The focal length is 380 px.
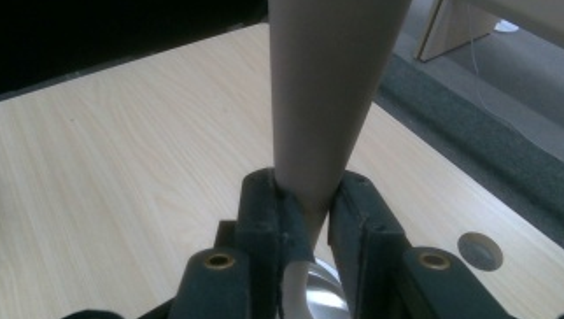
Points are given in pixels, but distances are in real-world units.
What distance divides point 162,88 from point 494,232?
19.80 inches

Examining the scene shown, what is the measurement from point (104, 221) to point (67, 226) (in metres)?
0.040

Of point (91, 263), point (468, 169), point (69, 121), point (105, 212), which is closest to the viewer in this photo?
point (91, 263)

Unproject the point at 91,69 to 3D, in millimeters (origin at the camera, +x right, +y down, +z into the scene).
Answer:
(-357, -169, 703)

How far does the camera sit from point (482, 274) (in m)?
0.418

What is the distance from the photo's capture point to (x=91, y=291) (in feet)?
1.196

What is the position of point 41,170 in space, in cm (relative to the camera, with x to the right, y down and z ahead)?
(-30.3, 1.4, 46.4)

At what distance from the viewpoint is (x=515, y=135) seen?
1.690m

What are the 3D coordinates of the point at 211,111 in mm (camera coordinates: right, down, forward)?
(-106, -71, 564)

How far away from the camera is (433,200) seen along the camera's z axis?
0.482m

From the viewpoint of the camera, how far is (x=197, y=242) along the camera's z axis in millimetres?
412

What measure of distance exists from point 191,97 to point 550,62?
7.344 feet

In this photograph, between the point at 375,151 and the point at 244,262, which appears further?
the point at 375,151

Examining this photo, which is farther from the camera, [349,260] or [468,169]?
[468,169]

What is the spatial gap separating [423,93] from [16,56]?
5.452 feet

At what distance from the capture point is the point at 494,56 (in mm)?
2111

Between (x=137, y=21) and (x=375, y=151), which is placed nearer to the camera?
(x=375, y=151)

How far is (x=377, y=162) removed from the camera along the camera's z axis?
1.703 ft

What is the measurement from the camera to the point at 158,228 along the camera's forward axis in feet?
1.379

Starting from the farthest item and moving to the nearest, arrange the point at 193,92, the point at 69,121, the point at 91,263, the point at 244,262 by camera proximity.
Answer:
1. the point at 193,92
2. the point at 69,121
3. the point at 91,263
4. the point at 244,262

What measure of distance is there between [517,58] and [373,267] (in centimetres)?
245.8

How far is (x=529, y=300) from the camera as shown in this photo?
40.2cm

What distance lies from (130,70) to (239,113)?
0.207m
